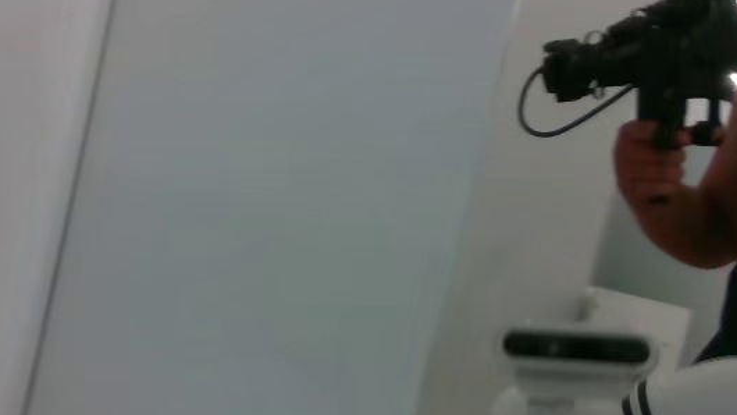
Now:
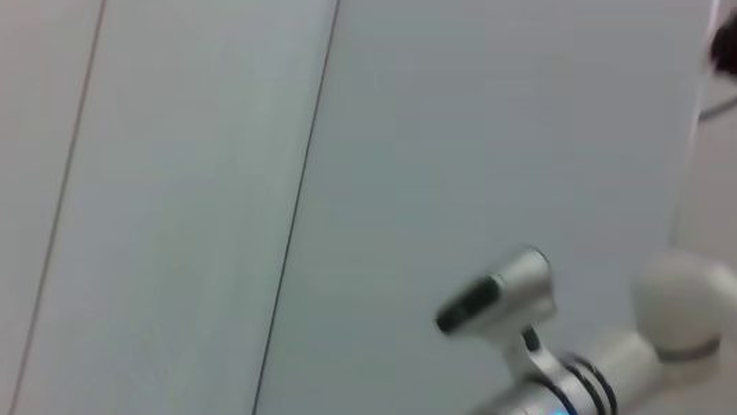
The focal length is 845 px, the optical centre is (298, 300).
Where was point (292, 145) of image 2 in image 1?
[97, 7]
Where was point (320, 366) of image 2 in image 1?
[125, 257]
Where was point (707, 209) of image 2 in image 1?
[498, 99]
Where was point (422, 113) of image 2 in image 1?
out of view
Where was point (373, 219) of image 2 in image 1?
[186, 100]
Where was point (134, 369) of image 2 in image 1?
out of view
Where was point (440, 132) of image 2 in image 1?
[261, 10]
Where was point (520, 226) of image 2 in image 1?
[338, 121]
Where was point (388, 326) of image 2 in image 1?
[199, 218]
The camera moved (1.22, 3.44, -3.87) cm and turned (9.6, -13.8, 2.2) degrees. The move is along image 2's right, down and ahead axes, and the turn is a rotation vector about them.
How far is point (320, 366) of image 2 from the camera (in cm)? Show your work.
Same point in image 1: (125, 257)
Lens distortion: small
Without the rotation = (125, 257) rotated by (-9.6, 13.8, -2.2) degrees = (332, 402)
Shift in y = 402 − 366 = 36 px
Pixels from centre = 402 − 300 = 102 px
Depth = (focal length × move down − pixels from centre × move ahead) / shift = (845 × 3.44 − 102 × (-3.87)) / 36 = (2906.8 − (-394.74)) / 36 = 3301.54 / 36 = 91.7 cm
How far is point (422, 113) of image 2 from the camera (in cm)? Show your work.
Same point in image 1: out of view, so can't triangulate
Depth ≈ 94.0 cm
